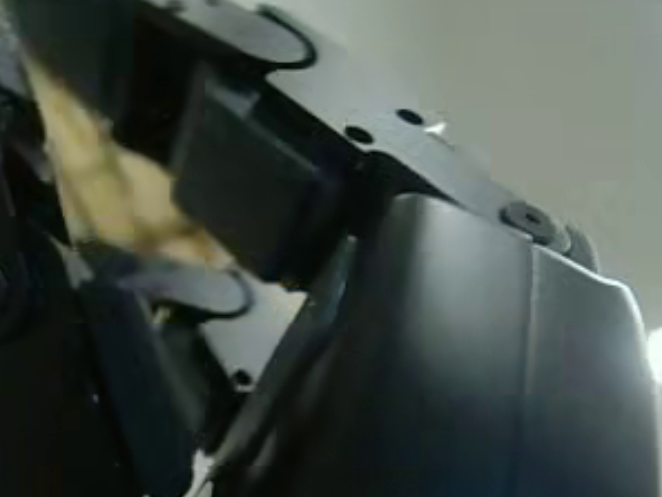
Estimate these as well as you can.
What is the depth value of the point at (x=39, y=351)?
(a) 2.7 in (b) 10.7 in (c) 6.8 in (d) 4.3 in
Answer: a
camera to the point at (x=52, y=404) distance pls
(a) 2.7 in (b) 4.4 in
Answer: a
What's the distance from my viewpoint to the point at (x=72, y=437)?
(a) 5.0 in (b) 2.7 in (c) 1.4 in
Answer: b
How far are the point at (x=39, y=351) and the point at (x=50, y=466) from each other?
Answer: 0.5 in
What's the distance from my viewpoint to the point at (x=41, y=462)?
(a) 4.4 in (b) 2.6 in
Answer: b
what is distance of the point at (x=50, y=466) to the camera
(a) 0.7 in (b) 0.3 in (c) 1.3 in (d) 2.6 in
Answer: d
